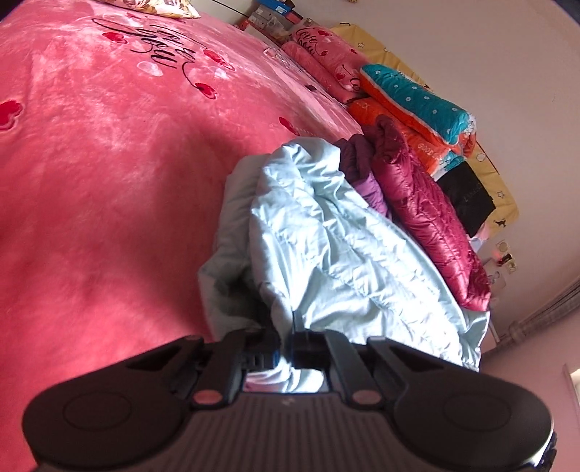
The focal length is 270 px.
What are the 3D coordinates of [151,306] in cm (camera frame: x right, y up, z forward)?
(-8.4, -3.1, 15.0)

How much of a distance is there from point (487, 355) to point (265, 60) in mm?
2102

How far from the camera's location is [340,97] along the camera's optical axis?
1.265 metres

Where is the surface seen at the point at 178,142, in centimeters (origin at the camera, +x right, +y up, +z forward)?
(-11.5, 11.8, 24.9)

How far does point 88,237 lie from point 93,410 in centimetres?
13.0

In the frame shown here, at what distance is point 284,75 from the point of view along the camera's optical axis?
81.3cm

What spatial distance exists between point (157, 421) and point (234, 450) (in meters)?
0.020

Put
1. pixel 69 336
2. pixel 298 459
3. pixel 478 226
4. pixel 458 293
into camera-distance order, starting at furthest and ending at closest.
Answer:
pixel 478 226 → pixel 458 293 → pixel 69 336 → pixel 298 459

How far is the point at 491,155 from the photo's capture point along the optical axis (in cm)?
133.2

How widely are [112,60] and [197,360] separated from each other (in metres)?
0.391

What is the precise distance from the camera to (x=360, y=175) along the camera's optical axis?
0.442 m

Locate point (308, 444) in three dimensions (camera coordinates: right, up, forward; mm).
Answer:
(4, -39, 46)

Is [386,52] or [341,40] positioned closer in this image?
[341,40]

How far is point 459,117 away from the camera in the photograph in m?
0.904

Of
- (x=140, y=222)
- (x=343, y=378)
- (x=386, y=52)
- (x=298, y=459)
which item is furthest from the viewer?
(x=386, y=52)

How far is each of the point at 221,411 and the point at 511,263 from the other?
206.6 cm

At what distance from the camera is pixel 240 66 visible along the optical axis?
0.539 meters

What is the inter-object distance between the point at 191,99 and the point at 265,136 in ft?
0.444

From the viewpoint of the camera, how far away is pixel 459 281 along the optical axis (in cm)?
50.7

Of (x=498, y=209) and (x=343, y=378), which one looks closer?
(x=343, y=378)

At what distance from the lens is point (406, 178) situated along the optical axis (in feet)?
1.367

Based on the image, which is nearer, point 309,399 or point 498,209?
point 309,399

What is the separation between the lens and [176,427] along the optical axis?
4.8 centimetres
